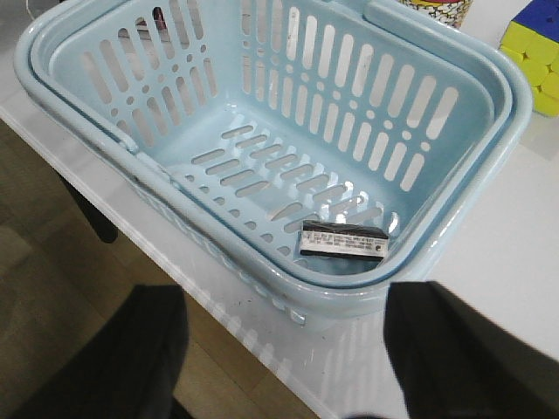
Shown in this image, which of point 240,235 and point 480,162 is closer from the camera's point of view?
point 240,235

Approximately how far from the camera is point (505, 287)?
40.3cm

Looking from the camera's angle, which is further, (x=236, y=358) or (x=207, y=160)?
(x=236, y=358)

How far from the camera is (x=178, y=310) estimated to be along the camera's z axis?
103mm

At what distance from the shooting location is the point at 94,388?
7.6 cm

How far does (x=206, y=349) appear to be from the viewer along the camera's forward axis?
114.3cm

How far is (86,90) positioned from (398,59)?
0.25 m

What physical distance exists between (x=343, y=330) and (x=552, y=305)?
0.631 ft

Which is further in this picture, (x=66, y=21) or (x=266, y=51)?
(x=266, y=51)

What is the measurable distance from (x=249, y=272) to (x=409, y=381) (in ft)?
0.45

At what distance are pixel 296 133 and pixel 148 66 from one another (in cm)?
17.0

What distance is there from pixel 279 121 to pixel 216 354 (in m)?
0.83

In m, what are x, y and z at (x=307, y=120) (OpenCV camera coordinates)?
(0.033, -0.084, 0.453)

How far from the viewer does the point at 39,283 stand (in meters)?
1.24

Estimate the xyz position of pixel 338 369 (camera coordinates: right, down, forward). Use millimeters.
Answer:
(52, 144, 366)

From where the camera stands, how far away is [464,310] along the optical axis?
0.09 metres

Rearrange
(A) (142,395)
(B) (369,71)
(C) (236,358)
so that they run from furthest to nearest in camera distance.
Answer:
(C) (236,358)
(B) (369,71)
(A) (142,395)

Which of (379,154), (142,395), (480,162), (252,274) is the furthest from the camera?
(379,154)

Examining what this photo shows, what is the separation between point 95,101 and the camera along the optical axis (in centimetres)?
36.5

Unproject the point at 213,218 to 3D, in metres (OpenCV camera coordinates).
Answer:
(-0.034, 0.010, 0.230)

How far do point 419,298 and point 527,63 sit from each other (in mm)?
480

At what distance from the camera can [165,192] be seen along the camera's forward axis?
240mm

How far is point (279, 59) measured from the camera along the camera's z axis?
424 mm
